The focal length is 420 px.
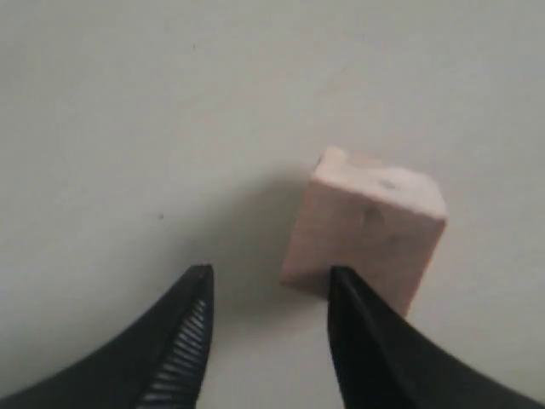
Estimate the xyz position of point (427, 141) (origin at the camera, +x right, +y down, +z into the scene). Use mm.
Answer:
(59, -17, 157)

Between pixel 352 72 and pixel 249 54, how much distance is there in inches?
1.62

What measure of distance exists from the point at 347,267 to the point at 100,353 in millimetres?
67

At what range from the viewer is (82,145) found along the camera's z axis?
0.179m

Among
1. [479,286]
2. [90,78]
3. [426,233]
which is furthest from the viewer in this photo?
[90,78]

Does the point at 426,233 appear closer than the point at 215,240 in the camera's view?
Yes

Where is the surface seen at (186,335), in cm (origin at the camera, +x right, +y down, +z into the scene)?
(-1.7, 3.1, 8.7)

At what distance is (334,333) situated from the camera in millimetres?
111

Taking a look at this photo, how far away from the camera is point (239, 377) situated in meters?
0.170

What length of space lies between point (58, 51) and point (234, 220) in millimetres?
105

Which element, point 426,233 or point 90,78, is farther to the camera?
point 90,78

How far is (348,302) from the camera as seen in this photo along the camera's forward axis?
0.097 m

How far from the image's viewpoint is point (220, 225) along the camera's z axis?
6.69 inches

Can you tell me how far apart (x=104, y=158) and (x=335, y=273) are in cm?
11.5

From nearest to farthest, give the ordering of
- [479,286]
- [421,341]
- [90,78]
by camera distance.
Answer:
[421,341] → [479,286] → [90,78]

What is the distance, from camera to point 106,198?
0.583ft

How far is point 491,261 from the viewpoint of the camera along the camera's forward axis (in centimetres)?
15.4

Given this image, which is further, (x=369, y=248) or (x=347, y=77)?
(x=347, y=77)

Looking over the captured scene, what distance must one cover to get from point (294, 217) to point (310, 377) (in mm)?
62

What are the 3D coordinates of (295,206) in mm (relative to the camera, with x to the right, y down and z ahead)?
(10, 8, 165)

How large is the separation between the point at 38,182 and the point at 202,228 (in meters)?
0.075

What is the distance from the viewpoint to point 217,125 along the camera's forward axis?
17.0 cm

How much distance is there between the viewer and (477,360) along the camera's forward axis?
155 millimetres
